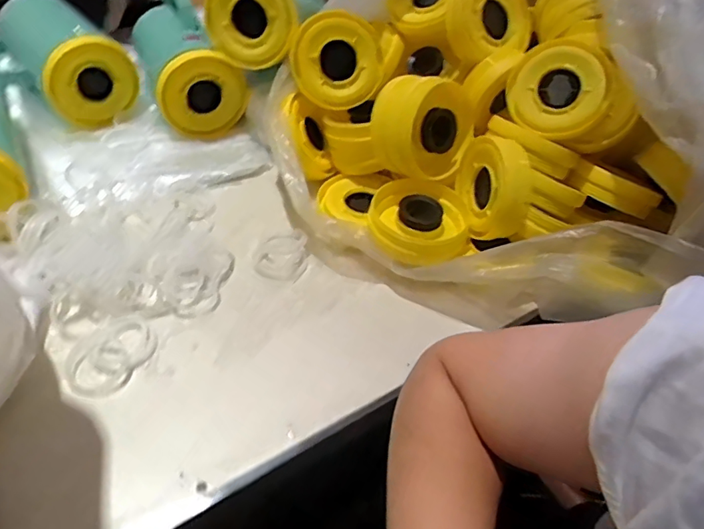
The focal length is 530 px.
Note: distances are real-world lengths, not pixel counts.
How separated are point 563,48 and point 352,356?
1.771 ft

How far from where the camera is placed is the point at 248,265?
70.4 centimetres

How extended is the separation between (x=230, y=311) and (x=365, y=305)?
0.17m

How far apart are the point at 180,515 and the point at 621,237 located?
0.54m

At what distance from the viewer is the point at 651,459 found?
0.23m

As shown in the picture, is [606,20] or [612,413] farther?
[606,20]

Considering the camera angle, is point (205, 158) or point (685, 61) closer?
point (685, 61)

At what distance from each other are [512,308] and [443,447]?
37.0 cm

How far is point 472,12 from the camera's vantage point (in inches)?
31.26

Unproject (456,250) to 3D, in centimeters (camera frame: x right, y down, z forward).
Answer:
(13.6, -1.8, 68.8)

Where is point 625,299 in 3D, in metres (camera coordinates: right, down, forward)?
(0.330, 0.042, 0.630)

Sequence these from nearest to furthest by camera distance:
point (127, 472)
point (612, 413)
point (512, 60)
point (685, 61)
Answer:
point (612, 413), point (127, 472), point (685, 61), point (512, 60)

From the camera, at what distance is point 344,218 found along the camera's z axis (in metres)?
0.74

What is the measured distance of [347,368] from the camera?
67.1 cm

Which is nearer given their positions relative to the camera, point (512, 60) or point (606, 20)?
point (606, 20)

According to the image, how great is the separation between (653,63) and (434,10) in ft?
1.09

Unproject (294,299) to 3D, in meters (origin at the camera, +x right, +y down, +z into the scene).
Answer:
(-0.073, 0.044, 0.689)

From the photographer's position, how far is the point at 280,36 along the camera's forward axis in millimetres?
791

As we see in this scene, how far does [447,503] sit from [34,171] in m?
0.69

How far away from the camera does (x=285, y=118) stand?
2.490 ft

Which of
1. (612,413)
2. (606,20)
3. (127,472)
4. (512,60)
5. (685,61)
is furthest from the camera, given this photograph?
(512,60)

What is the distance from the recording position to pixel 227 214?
0.80 m

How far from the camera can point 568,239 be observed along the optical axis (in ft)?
1.99
